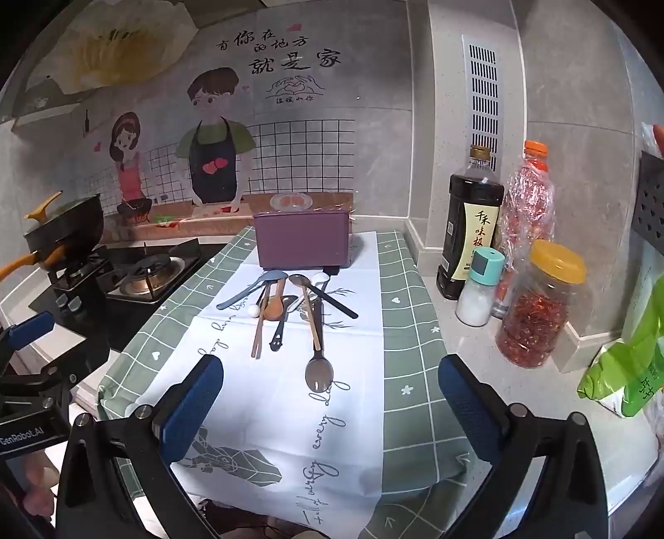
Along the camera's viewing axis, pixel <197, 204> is 680 millimetres out.
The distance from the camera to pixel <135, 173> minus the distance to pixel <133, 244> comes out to -98 millimetres.
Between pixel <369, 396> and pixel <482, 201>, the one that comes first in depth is pixel <369, 396>.
